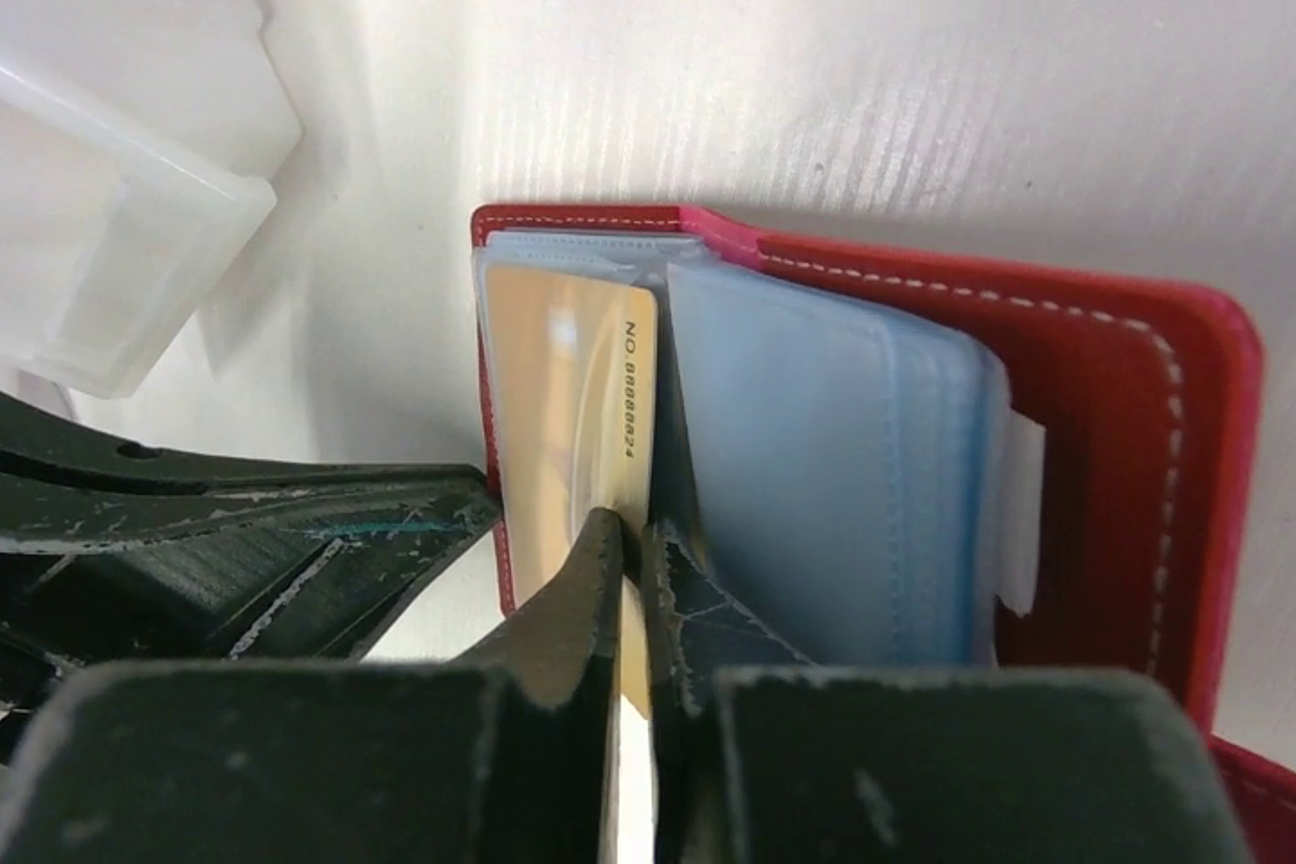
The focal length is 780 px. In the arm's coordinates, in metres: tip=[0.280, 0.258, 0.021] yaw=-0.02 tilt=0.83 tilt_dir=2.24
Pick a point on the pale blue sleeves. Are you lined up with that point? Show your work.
Pale blue sleeves: at (821, 452)
Spot straight below the gripper: (679, 497)
Offset right in the image ≈ 0.041 m
Offset up in the image ≈ 0.023 m
Image right, in the arm's axes = (cos(yaw), sin(yaw)) = (cos(-0.02), sin(-0.02)) = (1.000, -0.020)
Image up, in the arm's axes = (-sin(yaw), cos(yaw)) = (0.020, 1.000)
Move = offset right · image right + offset up · image up = 0.041 · (1.000, -0.020) + 0.023 · (0.020, 1.000) = (0.041, 0.022) m
New position = tip + move = (0.280, 0.258) + (0.041, 0.022) = (0.321, 0.280) m
Distance to move = √(0.041² + 0.022²) = 0.047 m
Lined up (within 0.02 m)? 0.047 ≥ 0.02, so no
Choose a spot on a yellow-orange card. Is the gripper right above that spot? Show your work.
Yellow-orange card: at (567, 398)
Spot straight below the gripper: (679, 497)
Offset right in the image ≈ -0.017 m
Offset up in the image ≈ 0.022 m
Image right, in the arm's axes = (cos(yaw), sin(yaw)) = (cos(-0.02), sin(-0.02)) = (1.000, -0.020)
Image up, in the arm's axes = (-sin(yaw), cos(yaw)) = (0.020, 1.000)
Move = offset right · image right + offset up · image up = -0.017 · (1.000, -0.020) + 0.022 · (0.020, 1.000) = (-0.017, 0.022) m
New position = tip + move = (0.280, 0.258) + (-0.017, 0.022) = (0.263, 0.280) m
Distance to move = √((-0.017)² + 0.022²) = 0.028 m
Lined up (within 0.02 m)? 0.028 ≥ 0.02, so no
